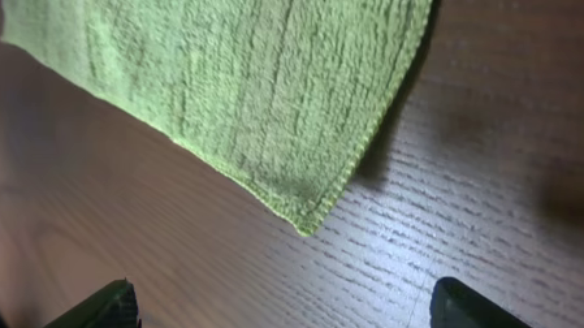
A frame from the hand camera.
Prompt: Give the depth of the spot at pixel column 409, row 130 relative to the camera. Answer in centimeters. No need to be exact. Spell it out.
Response: Thirteen centimetres

Prompt: How far is the spot at pixel column 302, row 11 from me, looking through this camera in centimeters? No need to be exact. Spell it out.
Response: Fourteen centimetres

Prompt: I want to know how far the spot at pixel column 176, row 51 is from the camera. Answer in centimeters. No need to be exact. Spell it out.
Response: Eighteen centimetres

Prompt: How much more distant from the viewpoint is the spot at pixel column 254, row 240 than the spot at pixel column 342, row 9 in centimeters? No need to be exact. Spell it out.
Response: Five centimetres

Prompt: quick q: the spot at pixel column 502, row 320 under 4 centimetres from the cam?
Response: No

Prompt: What depth would a depth sensor at the camera report for the spot at pixel column 312, row 236 in centimeters? No need to be exact. Spell it out.
Response: Sixteen centimetres

Prompt: If you stretched a string from the spot at pixel column 502, row 320 straight to the spot at pixel column 176, row 51, how long would it be in centimeters? No need to be exact. Spell it out.
Response: Sixteen centimetres

